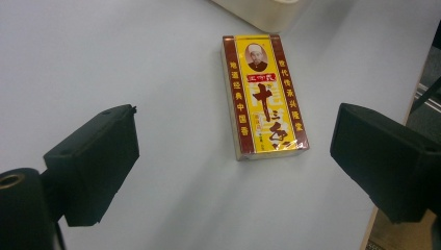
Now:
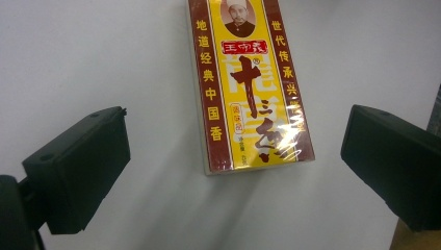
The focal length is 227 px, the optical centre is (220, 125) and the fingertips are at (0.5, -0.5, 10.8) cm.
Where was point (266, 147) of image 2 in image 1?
[276, 139]
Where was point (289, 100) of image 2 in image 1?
[291, 110]
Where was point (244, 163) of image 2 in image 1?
[263, 149]
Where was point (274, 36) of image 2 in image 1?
[280, 70]
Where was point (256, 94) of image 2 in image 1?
[269, 107]
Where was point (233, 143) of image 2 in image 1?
[255, 137]
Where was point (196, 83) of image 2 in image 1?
[230, 101]
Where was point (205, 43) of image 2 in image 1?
[236, 76]
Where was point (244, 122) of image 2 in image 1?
[262, 124]
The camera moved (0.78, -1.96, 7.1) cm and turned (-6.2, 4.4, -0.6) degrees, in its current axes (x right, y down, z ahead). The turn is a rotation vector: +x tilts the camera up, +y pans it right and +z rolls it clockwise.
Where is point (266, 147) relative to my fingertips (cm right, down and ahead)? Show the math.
Match in image 1: (276, 139)
Lens distortion: small
Without the rotation = (276, 139) rotated by (6.2, -4.4, 0.6) degrees = (258, 115)
Disparity in y = 115 − 147 = -32 px
Pixels from centre = 115 − 125 = -10 px
Depth = (focal length × move down − pixels from centre × move ahead) ÷ disparity = (227 × (-1.96) − (-10) × 7.1) ÷ (-32) = (-444.92 − (-71)) ÷ (-32) = -373.92 ÷ (-32) = 11.7 cm
Right of the camera = (x − centre x) × depth ÷ focal length = (266 − 220) × 11.7 ÷ 227 = 2.4 cm
Down from the camera = (y − centre y) × depth ÷ focal length = (147 − 125) × 11.7 ÷ 227 = 1.1 cm
From the fingertips = (right, down, depth) − fingertips = (2.4, 1.1, 11.7) − (0.5, -0.5, 10.8) = (1.9, 1.6, 0.9) cm
Between the fingers? no
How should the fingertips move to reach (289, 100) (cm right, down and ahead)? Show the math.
Match in image 1: (291, 110)
Lens distortion: small
Without the rotation = (291, 110) rotated by (6.2, -4.4, 0.6) degrees = (273, 86)
Disparity in x = 273 − 289 = -16 px
Pixels from centre = 273 − 220 = 53 px
Depth = (focal length × move right − pixels from centre × move ahead) ÷ disparity = (227 × 0.78 − 53 × 7.1) ÷ (-16) = (177.06 − 376.3) ÷ (-16) = -199.24 ÷ (-16) = 12.5 cm
Right of the camera = (x − centre x) × depth ÷ focal length = (289 − 220) × 12.5 ÷ 227 = 3.8 cm
Down from the camera = (y − centre y) × depth ÷ focal length = (100 − 125) × 12.5 ÷ 227 = -1.4 cm
From the fingertips = (right, down, depth) − fingertips = (3.8, -1.4, 12.5) − (0.5, -0.5, 10.8) = (3.3, -0.9, 1.7) cm
Between the fingers? no
